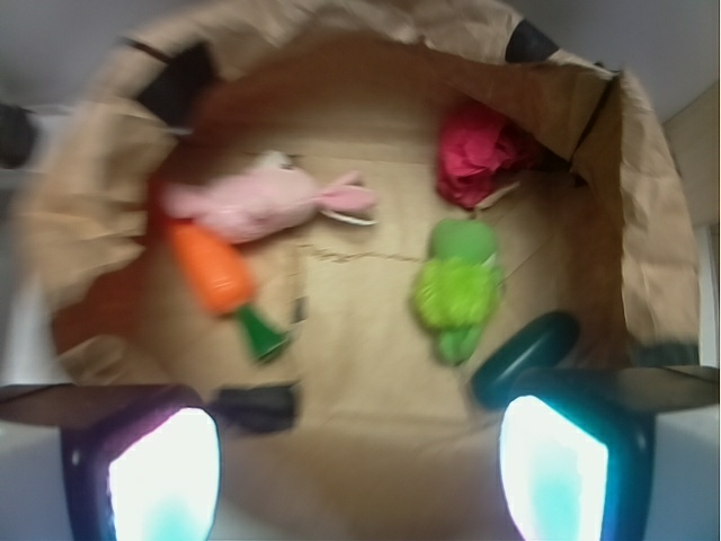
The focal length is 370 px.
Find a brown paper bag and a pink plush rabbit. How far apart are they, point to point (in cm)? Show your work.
Brown paper bag: pixel (101, 203), depth ≈ 13.6 cm
Pink plush rabbit: pixel (264, 198), depth ≈ 19.5 cm
Offset across the image ≈ 5.1 cm
Depth offset = 19.5 - 13.6 = 5.9 cm
Total distance = sqrt(offset across the image^2 + depth offset^2) = sqrt(5.1^2 + 5.9^2) = 7.8 cm
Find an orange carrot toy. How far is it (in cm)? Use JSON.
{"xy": [219, 276], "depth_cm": 20.1}
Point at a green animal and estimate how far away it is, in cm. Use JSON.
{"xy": [456, 287], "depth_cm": 18.9}
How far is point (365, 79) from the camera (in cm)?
21.8
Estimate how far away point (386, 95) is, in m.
0.223
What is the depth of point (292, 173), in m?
0.203
